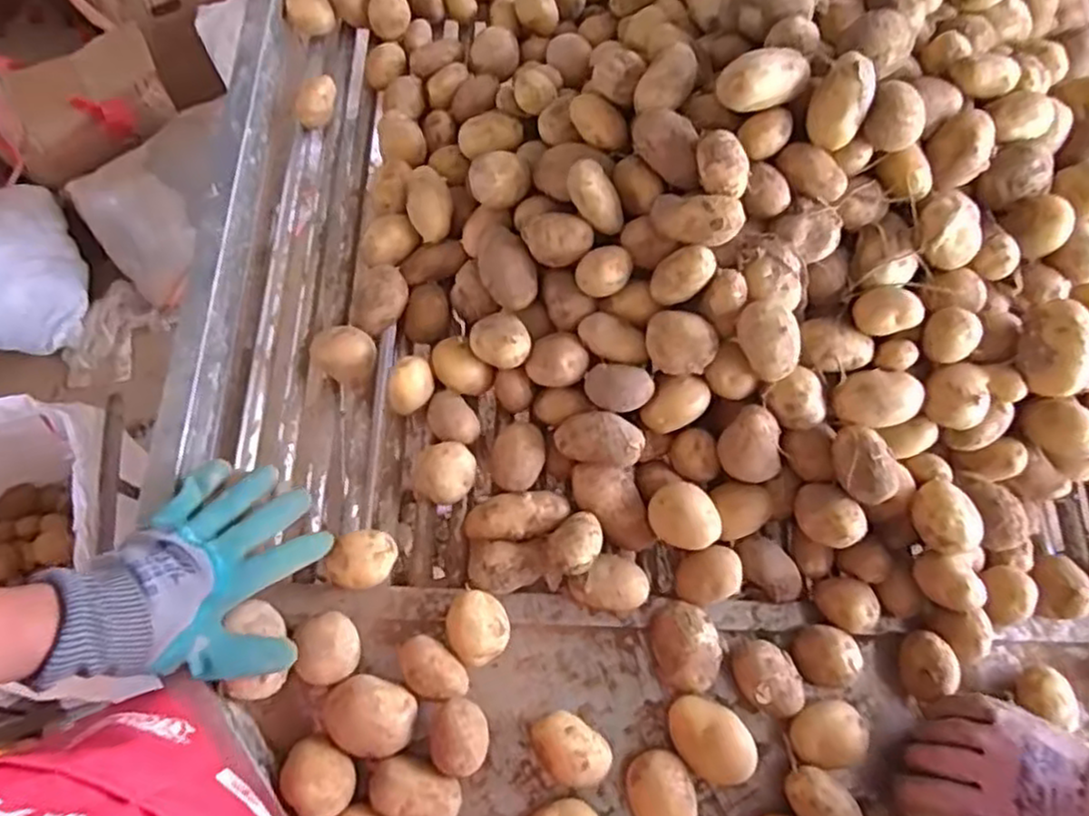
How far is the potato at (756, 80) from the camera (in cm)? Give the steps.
Edge pixels: (715, 94), (809, 63)
Physical size ≈ 7.1 cm
Size in the image = √((809 − 715)² + (94 − 63)²) = 99 px
Focal length ≈ 720 px
Distance from the camera = focal length × physical size / size in the image = 720 × 7.1 / 99 = 51.6 cm
